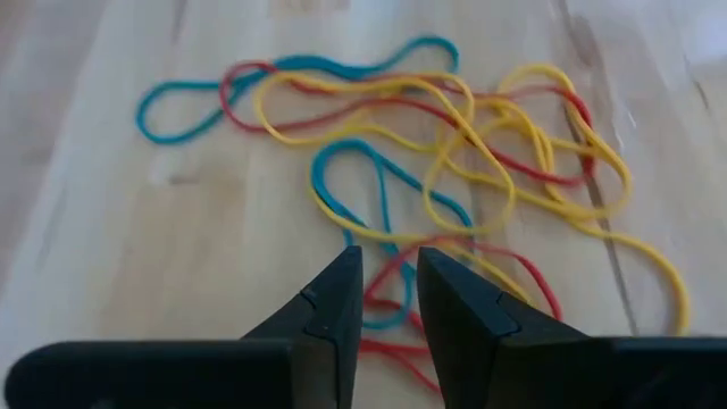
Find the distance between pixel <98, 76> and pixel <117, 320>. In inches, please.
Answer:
4.8 inches
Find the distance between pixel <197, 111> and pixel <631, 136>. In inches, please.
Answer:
7.1 inches
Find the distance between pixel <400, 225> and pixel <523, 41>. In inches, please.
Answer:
4.2 inches
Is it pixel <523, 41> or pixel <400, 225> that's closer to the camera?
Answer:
pixel <400, 225>
